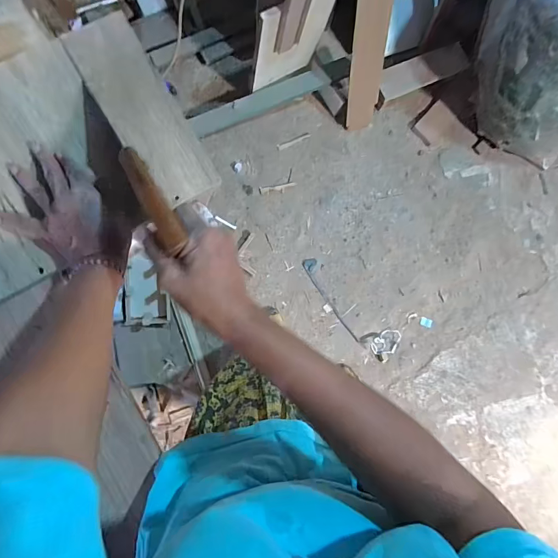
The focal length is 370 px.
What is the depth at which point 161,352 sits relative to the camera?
1.104m

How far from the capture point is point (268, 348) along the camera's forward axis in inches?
11.33

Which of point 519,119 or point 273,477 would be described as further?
point 519,119

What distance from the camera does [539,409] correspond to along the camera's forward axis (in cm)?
127.0

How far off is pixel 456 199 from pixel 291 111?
656 mm

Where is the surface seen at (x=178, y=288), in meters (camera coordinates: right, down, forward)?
(-0.078, 0.007, 0.286)

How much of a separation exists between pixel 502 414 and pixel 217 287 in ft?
4.347

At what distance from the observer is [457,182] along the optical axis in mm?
1334

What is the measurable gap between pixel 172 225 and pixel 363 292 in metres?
1.013

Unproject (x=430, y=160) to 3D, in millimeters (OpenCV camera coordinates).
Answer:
(538, -421, 1316)

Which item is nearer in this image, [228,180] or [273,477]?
[273,477]

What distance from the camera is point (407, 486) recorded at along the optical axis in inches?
9.75

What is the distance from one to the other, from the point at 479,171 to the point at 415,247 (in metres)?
0.393

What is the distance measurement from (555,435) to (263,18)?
156.5 centimetres

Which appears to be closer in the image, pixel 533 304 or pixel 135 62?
pixel 135 62

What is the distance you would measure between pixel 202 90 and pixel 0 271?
3.348ft

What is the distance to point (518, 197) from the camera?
1375mm

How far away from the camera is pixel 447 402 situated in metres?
1.229

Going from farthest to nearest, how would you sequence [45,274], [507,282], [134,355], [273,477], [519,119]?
[507,282]
[519,119]
[134,355]
[45,274]
[273,477]

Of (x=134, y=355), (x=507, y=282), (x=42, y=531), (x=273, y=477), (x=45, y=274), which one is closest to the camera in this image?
(x=42, y=531)

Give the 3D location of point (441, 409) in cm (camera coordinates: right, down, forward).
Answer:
(53.4, 43.1, 122.2)

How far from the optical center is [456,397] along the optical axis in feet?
4.039

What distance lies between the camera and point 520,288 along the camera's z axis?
4.317 feet
